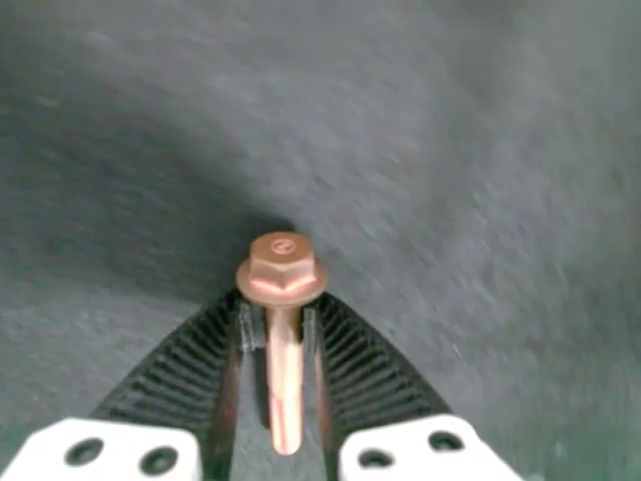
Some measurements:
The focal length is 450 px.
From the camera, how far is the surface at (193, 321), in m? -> 0.107 m
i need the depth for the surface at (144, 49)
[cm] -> 9.9 cm
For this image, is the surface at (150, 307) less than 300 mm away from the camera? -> yes
